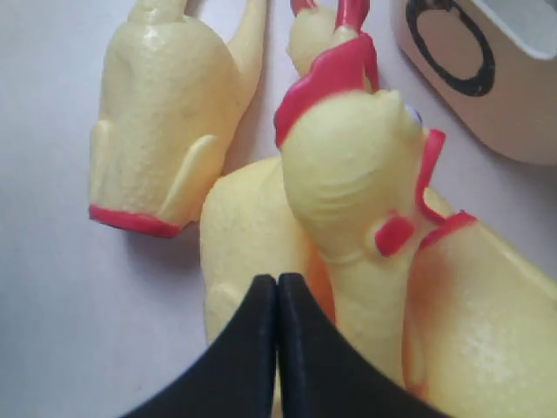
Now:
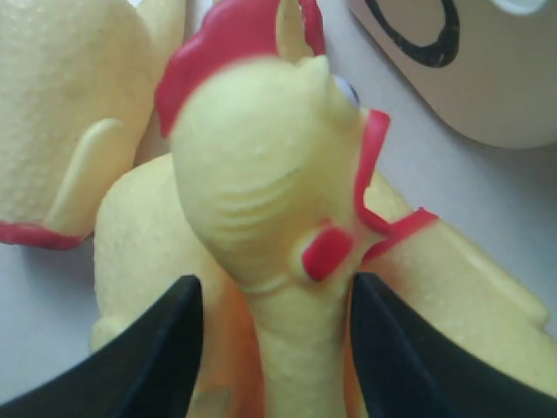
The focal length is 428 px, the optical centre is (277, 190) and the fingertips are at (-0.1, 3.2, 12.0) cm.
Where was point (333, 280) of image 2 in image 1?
[398, 258]
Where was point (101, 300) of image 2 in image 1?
[209, 272]
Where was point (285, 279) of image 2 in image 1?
[360, 254]
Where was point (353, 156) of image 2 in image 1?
[416, 163]
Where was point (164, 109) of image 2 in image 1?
[280, 126]
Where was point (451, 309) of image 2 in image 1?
[488, 290]
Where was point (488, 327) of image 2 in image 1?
[518, 306]
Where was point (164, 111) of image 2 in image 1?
[279, 127]
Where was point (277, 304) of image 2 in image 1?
[353, 273]
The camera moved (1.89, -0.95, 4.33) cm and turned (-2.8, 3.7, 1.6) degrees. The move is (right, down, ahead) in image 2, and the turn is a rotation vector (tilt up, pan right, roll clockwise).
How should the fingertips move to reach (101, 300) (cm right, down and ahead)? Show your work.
In image 1: (209, 272)
Lens distortion: small
Without the rotation = (209, 272) rotated by (2.8, -3.7, -1.6) degrees = (183, 254)
Shift in x = 183 - 101 = 82 px
Pixels from centre = 183 - 277 = -94 px
Depth = (focal length · move right - pixels from centre · move ahead) / shift = (428 · 1.89 - (-94) · 4.33) / 82 = (808.92 - (-407.02)) / 82 = 1215.94 / 82 = 14.8 cm
Right of the camera = (x - centre x) · depth / focal length = (101 - 277) · 14.8 / 428 = -6.1 cm
Down from the camera = (y - centre y) · depth / focal length = (300 - 190) · 14.8 / 428 = 3.8 cm
From the fingertips = (right, down, depth) - fingertips = (-6.1, 3.8, 14.8) - (-0.1, 3.2, 12.0) = (-6.0, 0.6, 2.8) cm
Between the fingers? no
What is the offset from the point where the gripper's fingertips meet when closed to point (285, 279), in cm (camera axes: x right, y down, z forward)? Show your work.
In image 1: (360, 254)
Lens distortion: small
Without the rotation = (360, 254) rotated by (2.8, -3.7, -1.6) degrees = (333, 230)
Shift in y = 230 - 279 = -49 px
Pixels from centre = 230 - 190 = 40 px
Depth = (focal length · move down - pixels from centre · move ahead) / shift = (428 · (-0.95) - 40 · 4.33) / (-49) = (-406.6 - 173.2) / (-49) = -579.8 / (-49) = 11.8 cm
Right of the camera = (x - centre x) · depth / focal length = (285 - 277) · 11.8 / 428 = 0.2 cm
Down from the camera = (y - centre y) · depth / focal length = (279 - 190) · 11.8 / 428 = 2.5 cm
From the fingertips = (right, down, depth) - fingertips = (0.2, 2.5, 11.8) - (-0.1, 3.2, 12.0) = (0.3, -0.7, -0.2) cm
Between the fingers? yes
